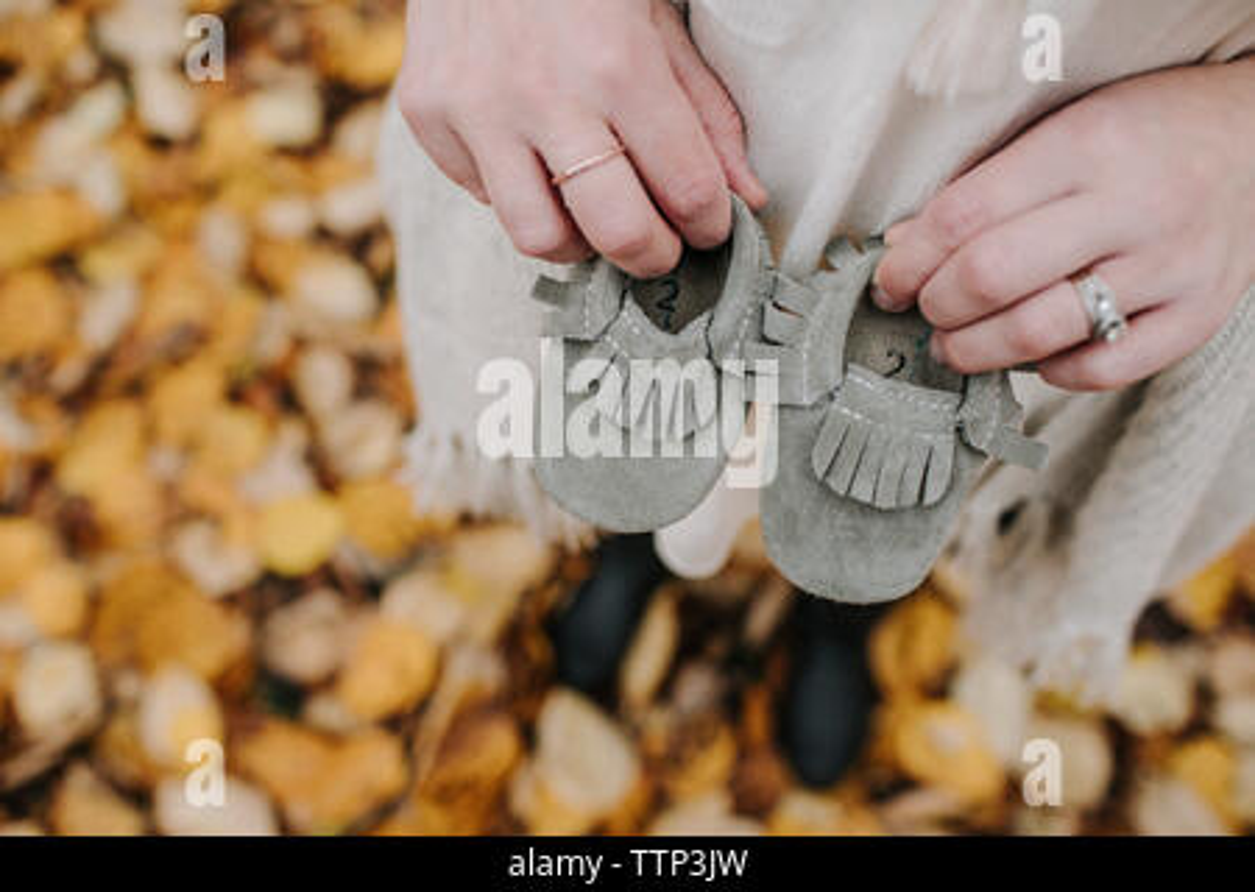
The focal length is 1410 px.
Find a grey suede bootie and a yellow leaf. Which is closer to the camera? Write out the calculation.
Grey suede bootie: at (871, 436), depth ≈ 52.2 cm
Yellow leaf: at (299, 533), depth ≈ 82.6 cm
Compare the depths: 52.2 < 82.6
Closer to the camera: grey suede bootie
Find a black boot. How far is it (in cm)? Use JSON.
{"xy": [826, 689], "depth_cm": 79.5}
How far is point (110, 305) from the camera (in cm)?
86.7
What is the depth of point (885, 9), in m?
0.466
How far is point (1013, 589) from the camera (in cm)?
70.3
